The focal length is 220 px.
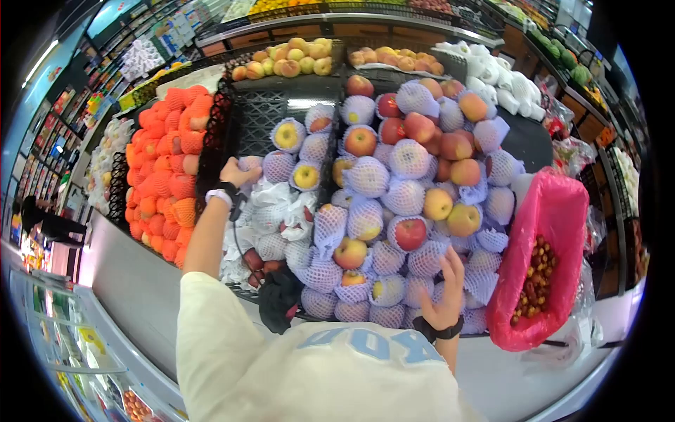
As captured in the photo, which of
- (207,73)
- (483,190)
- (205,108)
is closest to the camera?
(483,190)

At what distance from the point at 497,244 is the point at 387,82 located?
1.700 feet

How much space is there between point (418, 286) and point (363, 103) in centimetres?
43.9

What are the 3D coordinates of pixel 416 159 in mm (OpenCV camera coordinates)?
(179, -77, 396)

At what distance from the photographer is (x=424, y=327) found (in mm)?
320

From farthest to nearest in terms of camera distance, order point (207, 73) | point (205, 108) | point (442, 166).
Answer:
point (207, 73) → point (205, 108) → point (442, 166)

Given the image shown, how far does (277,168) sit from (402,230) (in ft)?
1.065

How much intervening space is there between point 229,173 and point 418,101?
46.2 cm

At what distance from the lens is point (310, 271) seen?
0.415 meters

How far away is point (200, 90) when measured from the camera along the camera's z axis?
21.17 inches

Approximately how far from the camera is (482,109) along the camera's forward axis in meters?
0.410

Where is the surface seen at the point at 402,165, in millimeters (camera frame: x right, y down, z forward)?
(151, -67, 406)

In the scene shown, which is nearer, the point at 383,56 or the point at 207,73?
the point at 383,56

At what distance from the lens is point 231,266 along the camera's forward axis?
55.9cm

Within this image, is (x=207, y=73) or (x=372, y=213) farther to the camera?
(x=207, y=73)

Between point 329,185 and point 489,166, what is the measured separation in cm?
38.3

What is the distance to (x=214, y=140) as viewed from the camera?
0.594m

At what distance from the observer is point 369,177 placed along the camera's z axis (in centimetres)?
41.7

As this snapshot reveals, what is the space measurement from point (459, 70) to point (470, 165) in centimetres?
41.4

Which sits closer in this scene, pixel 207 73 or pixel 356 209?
pixel 356 209

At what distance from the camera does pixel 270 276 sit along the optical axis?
50.7 cm

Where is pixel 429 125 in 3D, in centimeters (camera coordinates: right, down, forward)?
(21.3, -15.2, 38.9)

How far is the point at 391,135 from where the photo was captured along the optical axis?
0.480 m
